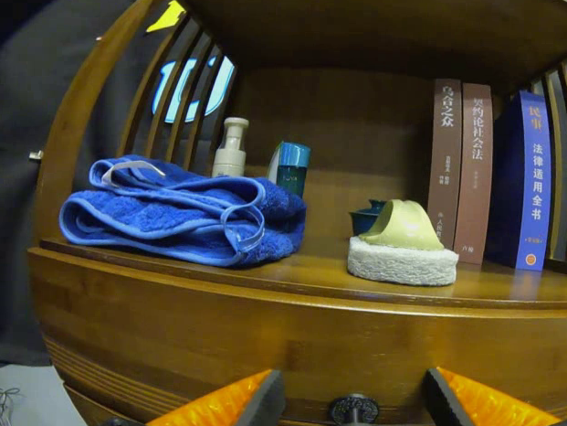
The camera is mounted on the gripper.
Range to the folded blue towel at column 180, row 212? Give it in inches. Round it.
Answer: Around 7 in.
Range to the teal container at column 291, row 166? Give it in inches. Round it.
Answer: Around 15 in.
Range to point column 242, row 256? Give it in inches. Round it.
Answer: Around 7 in.
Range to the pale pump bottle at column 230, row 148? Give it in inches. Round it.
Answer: Around 16 in.
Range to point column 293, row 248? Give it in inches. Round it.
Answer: Around 11 in.
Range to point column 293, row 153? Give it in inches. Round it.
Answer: Around 15 in.
